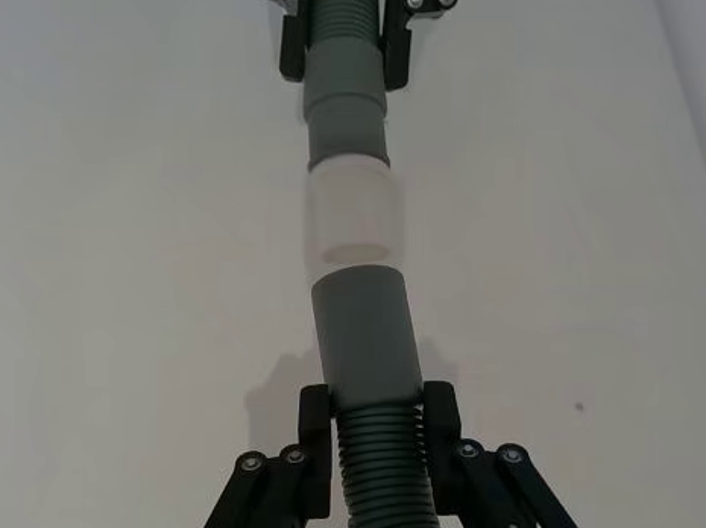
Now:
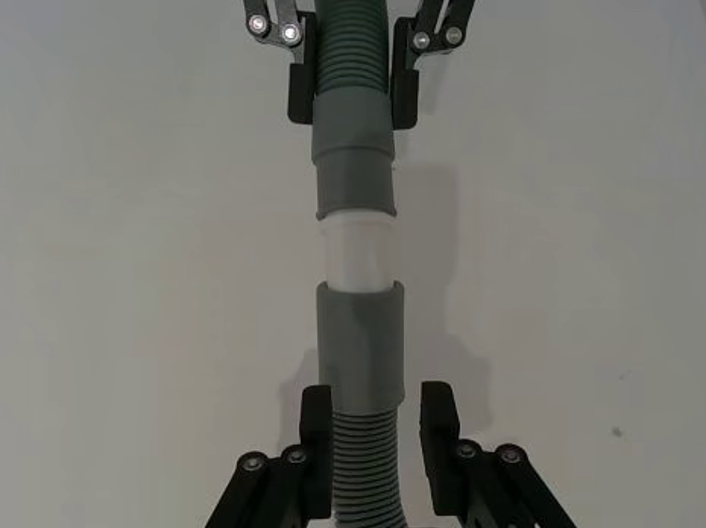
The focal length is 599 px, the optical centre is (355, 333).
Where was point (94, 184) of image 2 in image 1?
[68, 138]
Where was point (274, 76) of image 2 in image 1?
[255, 41]
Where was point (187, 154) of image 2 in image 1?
[165, 113]
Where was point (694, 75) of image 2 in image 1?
[658, 67]
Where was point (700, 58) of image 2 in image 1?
[663, 52]
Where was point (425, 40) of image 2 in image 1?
out of view
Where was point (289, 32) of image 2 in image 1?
out of view
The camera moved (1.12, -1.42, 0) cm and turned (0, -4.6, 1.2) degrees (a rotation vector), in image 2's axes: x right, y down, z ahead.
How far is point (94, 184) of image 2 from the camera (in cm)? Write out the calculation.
Same point in image 1: (68, 138)
Lens distortion: small
Without the rotation = (68, 138) rotated by (0, 4.6, -1.2) degrees = (121, 150)
Shift in y = 150 - 184 = -34 px
Pixels from centre = 150 - 333 = -183 px
Depth = (focal length * move down - pixels from centre * move ahead) / shift = (599 * (-1.42) - (-183) * 0) / (-34) = (-850.58 - 0) / (-34) = -850.58 / (-34) = 25.0 cm
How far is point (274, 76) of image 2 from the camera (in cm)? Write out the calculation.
Same point in image 1: (255, 41)
Lens distortion: small
Without the rotation = (255, 41) rotated by (0, 4.6, -1.2) degrees = (298, 46)
Shift in y = 46 - 76 = -30 px
Pixels from centre = 46 - 333 = -287 px
Depth = (focal length * move down - pixels from centre * move ahead) / shift = (599 * (-1.42) - (-287) * 0) / (-30) = (-850.58 - 0) / (-30) = -850.58 / (-30) = 28.4 cm
